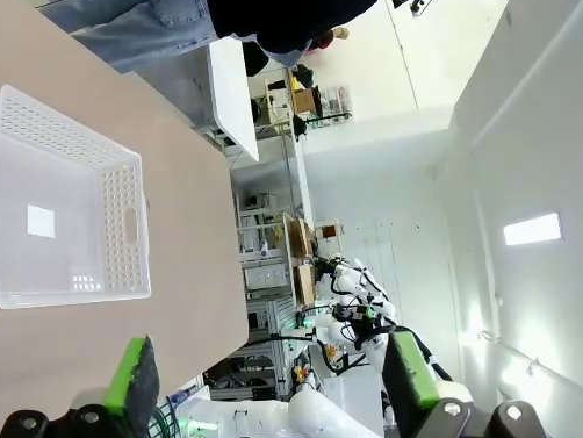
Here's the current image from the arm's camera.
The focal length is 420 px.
[request] If you stretched a string from the surface at 113,252 straight to the point @ 55,209, how long would it be, in feet? Return JSON.
[reply] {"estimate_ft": 0.4}
[request] Where along the depth axis is the point @ 55,209, counting from the camera, in feet? Return JSON.
[reply] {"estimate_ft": 1.6}
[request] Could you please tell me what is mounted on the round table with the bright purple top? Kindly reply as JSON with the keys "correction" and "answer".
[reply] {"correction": "The tabletop in the foreground is beige or tan with straight edges, not round and bright purple.", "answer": "Nothing is seen mounted on it; a white perforated container rests on it."}
[request] What's the depth to the surface at 250,130, in feet? Return JSON.
[reply] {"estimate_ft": 5.8}
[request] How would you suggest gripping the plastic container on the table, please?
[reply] Pinch it by its rim.
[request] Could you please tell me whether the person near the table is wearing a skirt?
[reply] No, they're wearing jeans.
[request] i need the depth for the surface at 113,252
Use feet. Return JSON.
[reply] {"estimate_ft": 1.9}
